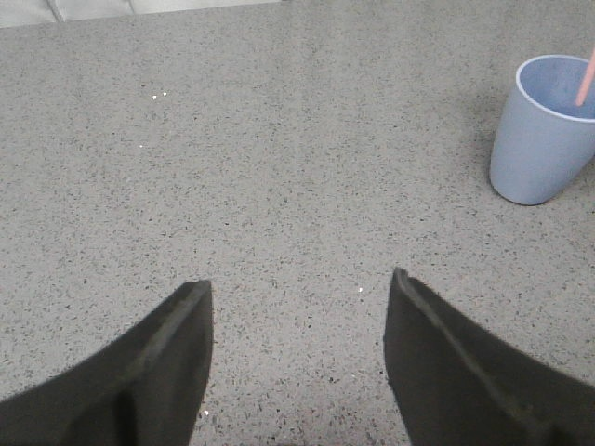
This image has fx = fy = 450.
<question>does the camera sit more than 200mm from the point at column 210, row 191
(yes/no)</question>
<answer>Yes.</answer>
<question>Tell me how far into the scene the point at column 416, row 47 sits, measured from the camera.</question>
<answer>547mm.</answer>
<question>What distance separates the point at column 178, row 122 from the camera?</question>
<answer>467mm.</answer>
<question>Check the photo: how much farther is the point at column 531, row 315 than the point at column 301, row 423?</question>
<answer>43mm.</answer>
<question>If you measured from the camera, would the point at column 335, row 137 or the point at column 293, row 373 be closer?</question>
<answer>The point at column 293, row 373.</answer>
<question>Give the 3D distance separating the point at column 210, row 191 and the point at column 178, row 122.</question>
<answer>104mm.</answer>
